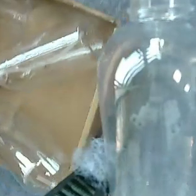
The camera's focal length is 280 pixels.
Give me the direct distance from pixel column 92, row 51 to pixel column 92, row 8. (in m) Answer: Roughly 0.037 meters.
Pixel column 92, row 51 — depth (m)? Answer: Roughly 0.235 meters.
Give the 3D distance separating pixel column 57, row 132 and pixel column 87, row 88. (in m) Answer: Roughly 0.053 meters.
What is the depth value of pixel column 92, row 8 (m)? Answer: Roughly 0.241 meters.
